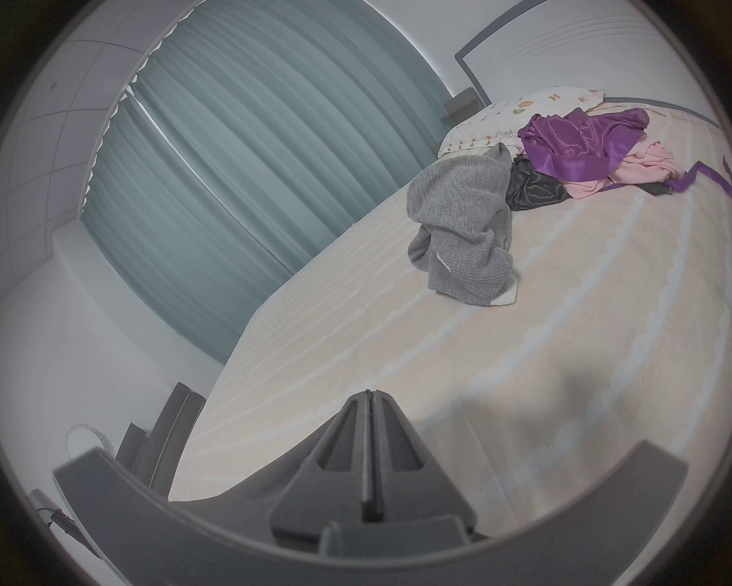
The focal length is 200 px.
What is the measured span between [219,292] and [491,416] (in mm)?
1990

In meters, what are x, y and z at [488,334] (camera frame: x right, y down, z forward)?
(0.118, 0.041, 0.170)

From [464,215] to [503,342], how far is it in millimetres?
136

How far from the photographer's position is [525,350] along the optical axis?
0.135m

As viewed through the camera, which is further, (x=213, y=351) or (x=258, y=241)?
(x=213, y=351)

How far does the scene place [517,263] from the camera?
0.199 m

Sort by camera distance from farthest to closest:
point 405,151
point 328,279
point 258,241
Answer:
point 258,241
point 405,151
point 328,279

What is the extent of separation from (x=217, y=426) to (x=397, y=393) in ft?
1.907

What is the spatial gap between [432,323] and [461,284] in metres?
0.057

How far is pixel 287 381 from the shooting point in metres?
0.346

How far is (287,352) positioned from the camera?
43.6 cm

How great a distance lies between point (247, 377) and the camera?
1.663ft

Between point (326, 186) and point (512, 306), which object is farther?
point (326, 186)

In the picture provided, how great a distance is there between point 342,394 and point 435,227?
0.243 m

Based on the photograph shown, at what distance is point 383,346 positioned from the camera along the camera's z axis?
0.254m

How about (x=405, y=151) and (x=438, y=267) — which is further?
(x=405, y=151)

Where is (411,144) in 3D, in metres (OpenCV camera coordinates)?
(0.310, -1.003, 1.131)

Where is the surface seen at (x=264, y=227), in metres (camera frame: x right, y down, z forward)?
(-0.726, -0.462, 1.277)

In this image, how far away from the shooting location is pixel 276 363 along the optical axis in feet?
1.441

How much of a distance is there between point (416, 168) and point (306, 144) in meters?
0.748

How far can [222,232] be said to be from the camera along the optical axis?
1.269 m

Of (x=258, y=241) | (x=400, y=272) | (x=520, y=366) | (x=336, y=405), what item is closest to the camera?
(x=520, y=366)

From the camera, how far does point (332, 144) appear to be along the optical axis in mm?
1065
